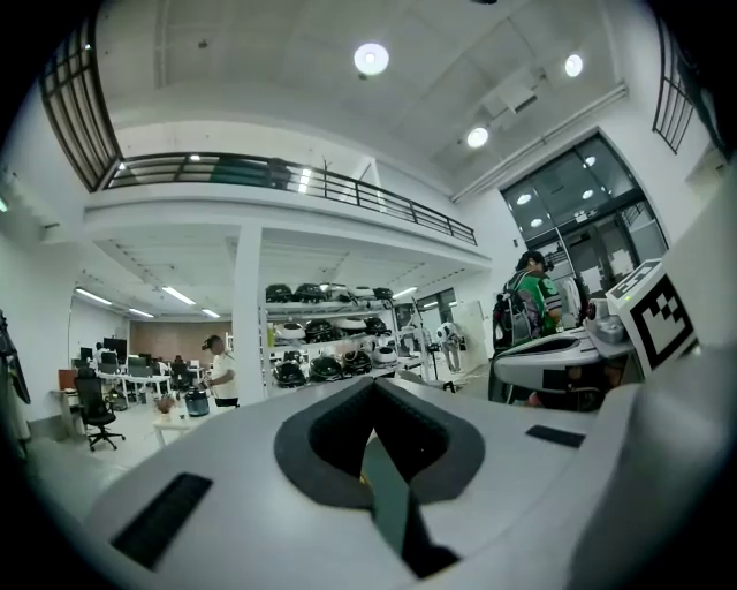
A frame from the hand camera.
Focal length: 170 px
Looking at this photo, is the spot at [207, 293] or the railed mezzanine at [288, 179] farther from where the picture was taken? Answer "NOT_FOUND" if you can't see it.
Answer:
The spot at [207, 293]
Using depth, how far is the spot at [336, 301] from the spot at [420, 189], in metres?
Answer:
3.81 m
